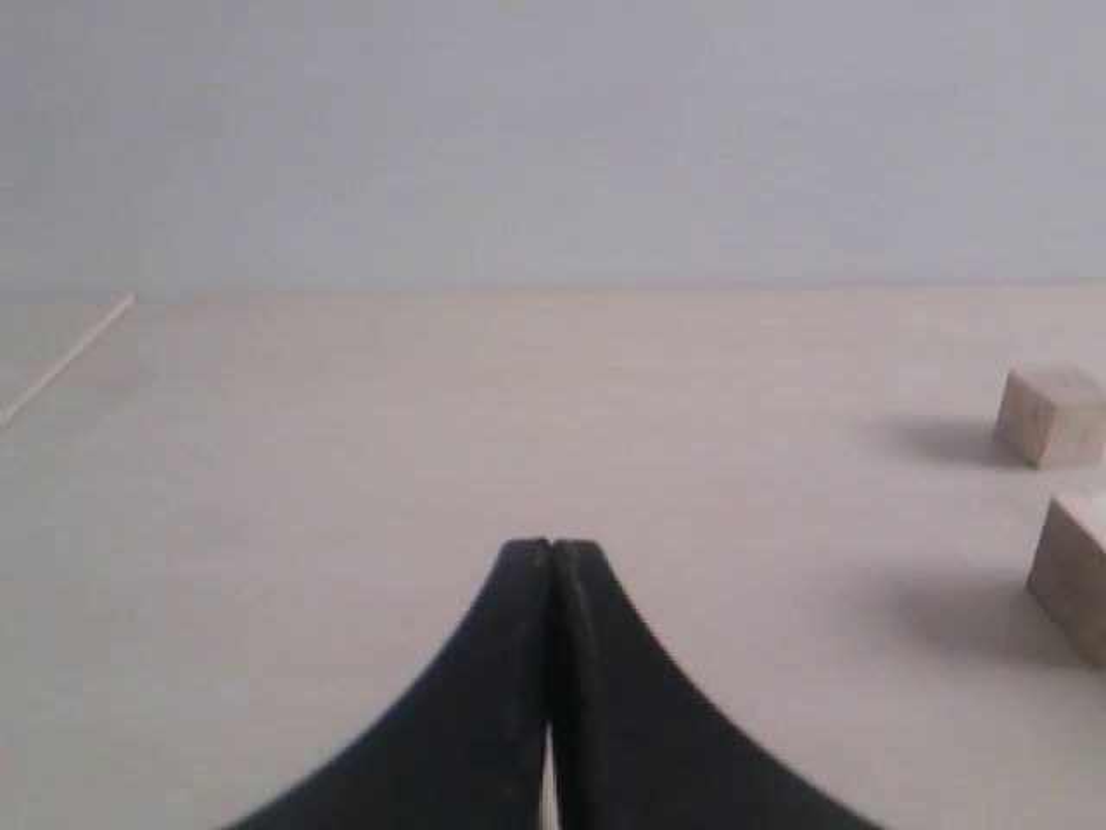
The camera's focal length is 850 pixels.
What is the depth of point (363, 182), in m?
0.647
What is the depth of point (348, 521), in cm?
44.9
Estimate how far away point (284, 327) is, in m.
0.649
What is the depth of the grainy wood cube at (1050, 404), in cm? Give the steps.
True span ≈ 5.4 cm
Edge pixels: (1050, 369), (1050, 466)
Span in pixels = 466 - 369 = 97 px
Depth = focal length * true span / span in pixels = 850 * 5.4 / 97 = 47.3 cm
